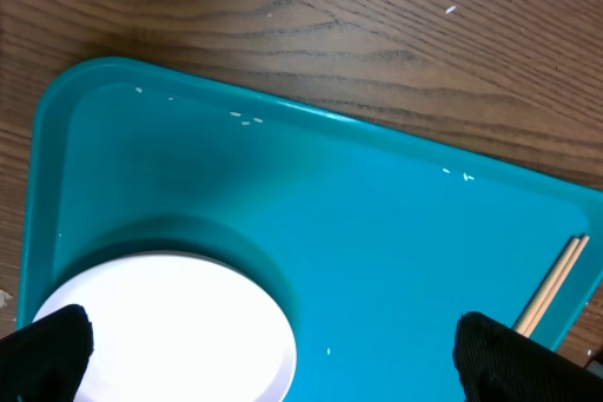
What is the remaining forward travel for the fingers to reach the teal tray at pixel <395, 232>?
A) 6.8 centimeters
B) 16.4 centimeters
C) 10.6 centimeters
B) 16.4 centimeters
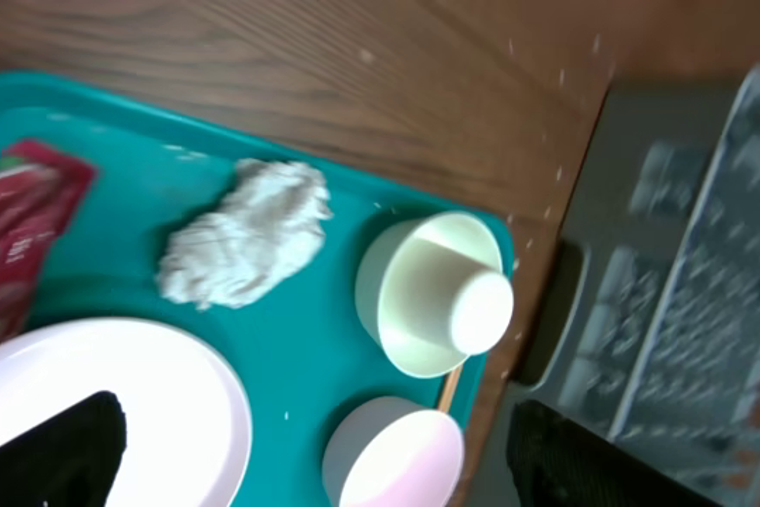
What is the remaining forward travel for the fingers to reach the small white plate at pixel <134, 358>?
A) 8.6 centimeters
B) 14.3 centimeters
B) 14.3 centimeters
